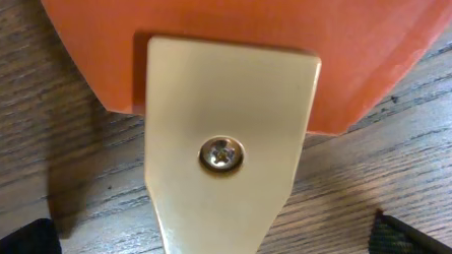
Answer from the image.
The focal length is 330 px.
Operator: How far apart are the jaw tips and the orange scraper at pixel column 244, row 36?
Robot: Around 5.9 centimeters.
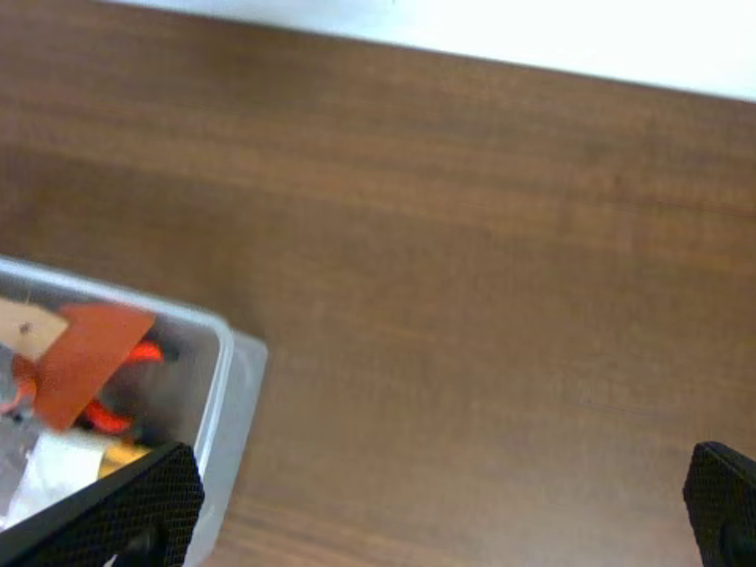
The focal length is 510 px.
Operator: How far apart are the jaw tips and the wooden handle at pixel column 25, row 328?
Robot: Around 42.3 centimeters.
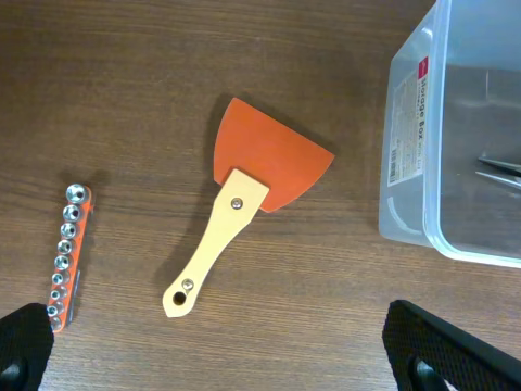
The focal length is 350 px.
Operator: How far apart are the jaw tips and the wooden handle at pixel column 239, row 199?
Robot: Around 19.5 centimeters.
